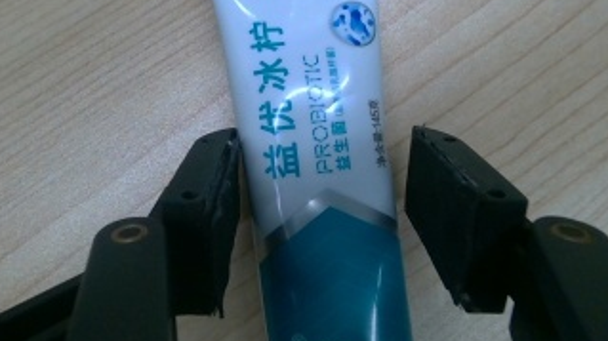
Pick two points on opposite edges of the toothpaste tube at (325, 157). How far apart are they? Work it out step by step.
Actual size: about 2.9 cm
Opposite edges: (244, 165), (385, 152)
Size in the image = sqrt((385 - 244)^2 + (165 - 152)^2) = 142 px
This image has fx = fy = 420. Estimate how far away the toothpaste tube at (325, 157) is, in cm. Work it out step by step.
Depth = focal length * actual size / size in the image = 420 * 2.9 / 142 = 8.6 cm
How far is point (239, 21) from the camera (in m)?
0.09
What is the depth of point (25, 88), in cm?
11.5
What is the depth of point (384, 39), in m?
0.12
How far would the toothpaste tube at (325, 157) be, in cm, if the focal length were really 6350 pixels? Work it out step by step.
Depth = focal length * actual size / size in the image = 6350 * 2.9 / 142 = 129.7 cm
